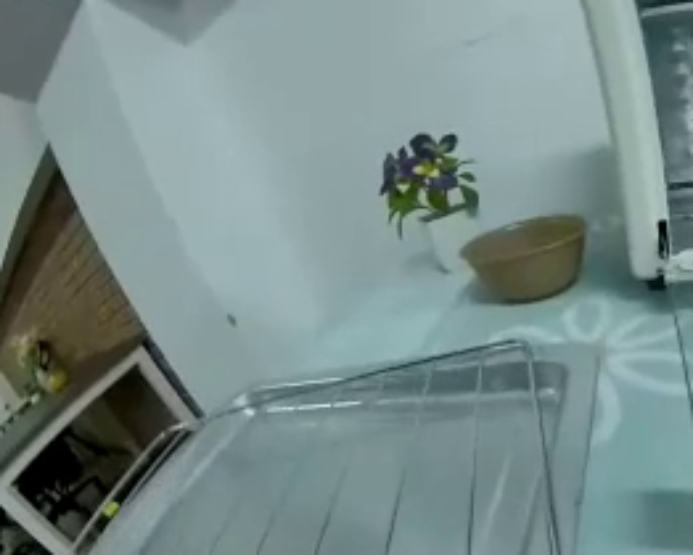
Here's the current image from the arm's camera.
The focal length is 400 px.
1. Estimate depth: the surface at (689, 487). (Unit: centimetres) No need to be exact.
10
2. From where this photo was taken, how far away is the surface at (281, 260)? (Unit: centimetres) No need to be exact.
100
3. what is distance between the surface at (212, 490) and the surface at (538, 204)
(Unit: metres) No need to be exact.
0.59
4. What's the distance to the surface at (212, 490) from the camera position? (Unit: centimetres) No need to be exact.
28
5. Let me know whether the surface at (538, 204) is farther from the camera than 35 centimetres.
Yes.
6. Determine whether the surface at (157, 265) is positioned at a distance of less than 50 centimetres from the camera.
No.
